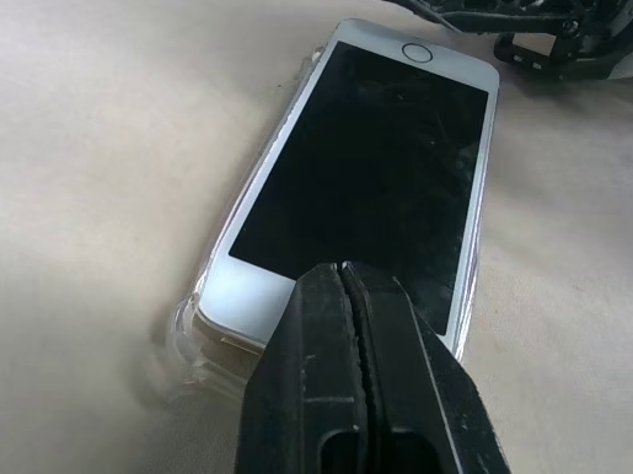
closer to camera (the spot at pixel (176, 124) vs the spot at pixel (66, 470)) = The spot at pixel (66, 470).
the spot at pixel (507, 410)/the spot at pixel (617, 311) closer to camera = The spot at pixel (507, 410).
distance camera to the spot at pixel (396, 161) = 0.130 metres.
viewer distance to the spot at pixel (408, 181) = 0.129 metres.
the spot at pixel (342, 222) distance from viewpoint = 0.112 metres.
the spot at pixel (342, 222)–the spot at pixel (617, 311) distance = 0.082 metres.
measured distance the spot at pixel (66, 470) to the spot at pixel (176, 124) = 0.094 metres.
